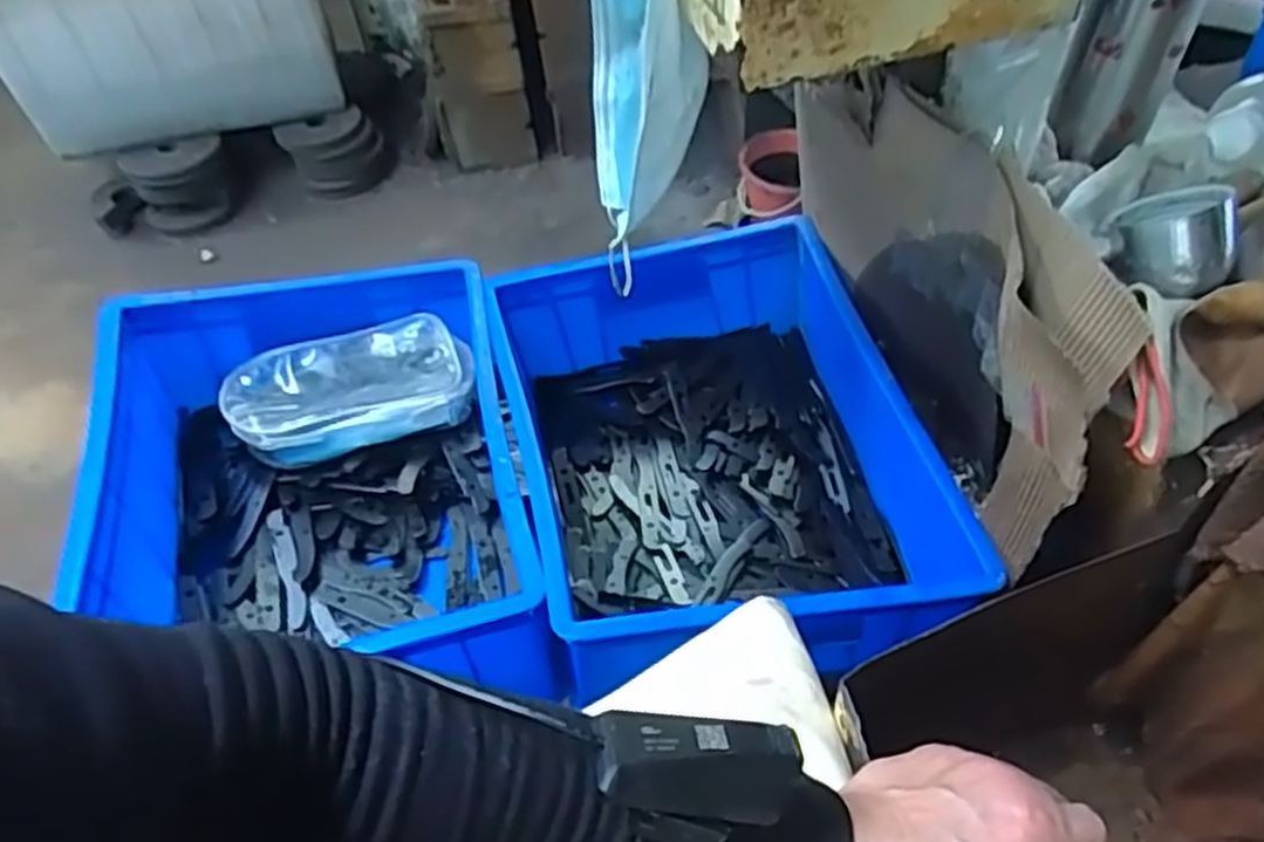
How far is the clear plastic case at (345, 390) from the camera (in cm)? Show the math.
Opposite edges: (227, 426), (471, 356)
True size ≈ 22.0 cm
Size in the image = sqrt((471 - 227)^2 + (426 - 356)^2) = 254 px
Focal length ≈ 900 px
Distance from the camera = focal length * true size / size in the image = 900 * 22.0 / 254 = 78.0 cm
